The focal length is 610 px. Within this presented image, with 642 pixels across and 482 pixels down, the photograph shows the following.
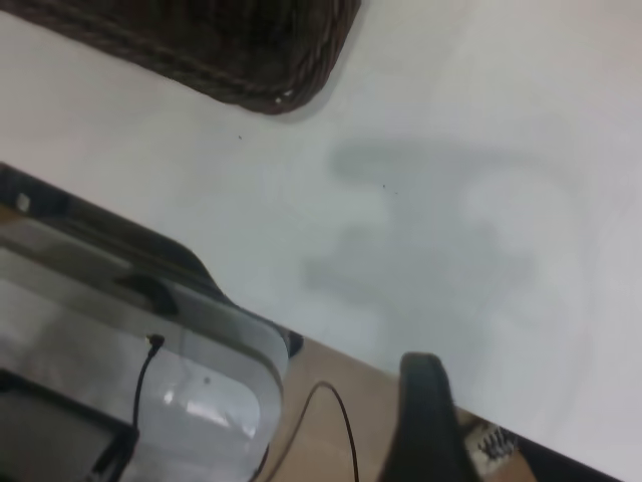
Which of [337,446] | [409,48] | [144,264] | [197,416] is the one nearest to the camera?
[409,48]

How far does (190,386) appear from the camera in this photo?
77.5 cm

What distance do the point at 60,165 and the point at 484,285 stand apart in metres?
0.312

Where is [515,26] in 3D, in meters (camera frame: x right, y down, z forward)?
(0.134, -0.148, 0.415)

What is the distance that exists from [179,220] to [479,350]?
9.37 inches

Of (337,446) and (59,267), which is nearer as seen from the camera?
(59,267)

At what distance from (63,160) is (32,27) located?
9.0cm

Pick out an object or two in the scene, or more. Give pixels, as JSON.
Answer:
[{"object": "thin black cable", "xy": [349, 435]}, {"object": "clear-and-white housing", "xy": [201, 382]}]

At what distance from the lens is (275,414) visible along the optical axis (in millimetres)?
807

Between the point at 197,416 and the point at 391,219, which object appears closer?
the point at 391,219

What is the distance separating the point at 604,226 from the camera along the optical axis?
1.428ft

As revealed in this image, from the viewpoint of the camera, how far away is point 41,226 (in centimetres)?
98.4

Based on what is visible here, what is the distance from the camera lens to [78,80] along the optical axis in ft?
1.387

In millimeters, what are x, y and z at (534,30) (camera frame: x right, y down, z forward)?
(147, -145, 415)

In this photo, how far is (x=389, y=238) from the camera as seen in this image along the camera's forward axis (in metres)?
0.437

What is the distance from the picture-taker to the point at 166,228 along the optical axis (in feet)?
1.435

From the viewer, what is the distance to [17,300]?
766 millimetres

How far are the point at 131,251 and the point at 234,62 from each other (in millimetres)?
771
